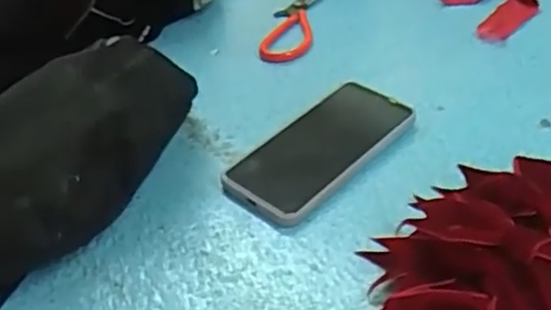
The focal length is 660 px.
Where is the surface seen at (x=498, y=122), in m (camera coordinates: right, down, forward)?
(0.190, -0.028, 0.553)

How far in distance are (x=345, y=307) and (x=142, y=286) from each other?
13.7cm

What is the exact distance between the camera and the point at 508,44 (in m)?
0.641

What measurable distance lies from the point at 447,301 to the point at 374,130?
0.176m

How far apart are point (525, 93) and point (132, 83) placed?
0.336 meters

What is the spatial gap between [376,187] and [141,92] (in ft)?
0.629

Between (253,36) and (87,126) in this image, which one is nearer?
(87,126)

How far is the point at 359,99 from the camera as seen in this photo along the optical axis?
1.875 feet

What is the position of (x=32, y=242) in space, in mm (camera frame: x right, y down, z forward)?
(-154, 56, 433)

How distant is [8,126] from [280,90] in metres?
0.239

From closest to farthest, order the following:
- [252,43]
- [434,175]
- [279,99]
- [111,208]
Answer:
1. [111,208]
2. [434,175]
3. [279,99]
4. [252,43]

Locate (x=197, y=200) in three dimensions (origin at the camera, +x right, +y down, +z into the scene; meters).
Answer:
(-0.059, 0.035, 0.511)

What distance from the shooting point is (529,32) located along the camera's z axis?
25.87 inches

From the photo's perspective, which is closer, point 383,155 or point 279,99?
point 383,155

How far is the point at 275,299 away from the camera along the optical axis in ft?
1.425

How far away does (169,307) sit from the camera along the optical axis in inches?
17.23

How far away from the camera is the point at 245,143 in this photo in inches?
21.71

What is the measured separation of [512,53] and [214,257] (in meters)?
0.356

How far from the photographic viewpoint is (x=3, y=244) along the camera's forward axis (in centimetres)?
43.9

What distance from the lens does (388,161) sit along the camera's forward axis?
0.529 m

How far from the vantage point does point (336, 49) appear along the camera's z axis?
65.4 centimetres

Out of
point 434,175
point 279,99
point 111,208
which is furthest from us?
point 279,99
